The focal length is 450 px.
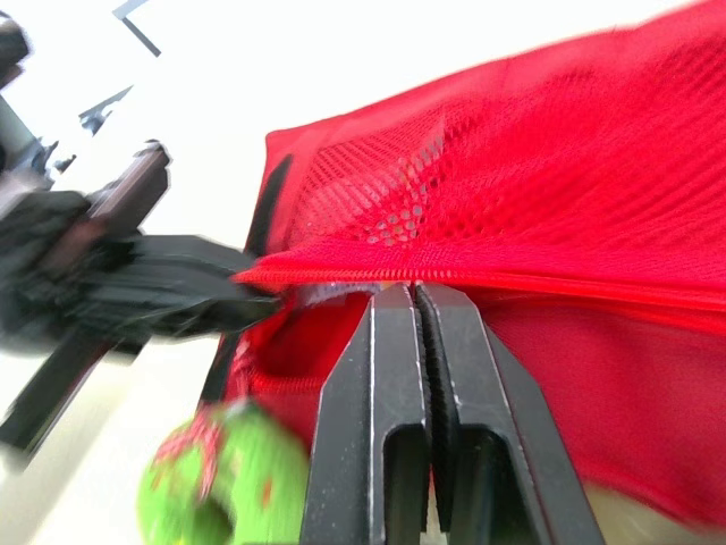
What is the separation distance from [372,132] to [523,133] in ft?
0.203

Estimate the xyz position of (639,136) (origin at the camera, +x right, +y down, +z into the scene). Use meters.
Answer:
(0.071, -0.034, 0.114)

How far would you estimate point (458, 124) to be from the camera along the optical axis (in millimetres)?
146

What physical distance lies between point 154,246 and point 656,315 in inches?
5.77

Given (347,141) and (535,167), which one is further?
(347,141)

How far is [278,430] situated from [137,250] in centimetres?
8.1

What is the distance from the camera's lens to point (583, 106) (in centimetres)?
12.8

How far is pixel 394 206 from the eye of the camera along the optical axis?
0.142 metres

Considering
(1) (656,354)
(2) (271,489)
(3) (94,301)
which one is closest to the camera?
(1) (656,354)

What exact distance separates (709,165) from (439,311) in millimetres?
78

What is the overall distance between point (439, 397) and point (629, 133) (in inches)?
3.76

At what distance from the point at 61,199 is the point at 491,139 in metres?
0.142

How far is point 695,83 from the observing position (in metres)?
0.115

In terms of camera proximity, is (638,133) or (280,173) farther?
(280,173)

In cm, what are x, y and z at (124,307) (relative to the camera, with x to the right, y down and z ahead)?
(-7.7, 1.2, 14.1)

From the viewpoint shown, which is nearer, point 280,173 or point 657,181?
point 657,181

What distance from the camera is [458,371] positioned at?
0.211 feet

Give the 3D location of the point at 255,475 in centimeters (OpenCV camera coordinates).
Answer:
(-2.9, 5.5, 11.7)

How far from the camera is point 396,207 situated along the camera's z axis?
5.54 inches

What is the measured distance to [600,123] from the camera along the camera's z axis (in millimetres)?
123

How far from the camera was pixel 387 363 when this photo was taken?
0.213 feet

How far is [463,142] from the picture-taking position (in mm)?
140

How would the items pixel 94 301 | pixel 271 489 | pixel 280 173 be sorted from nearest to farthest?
pixel 271 489 → pixel 94 301 → pixel 280 173
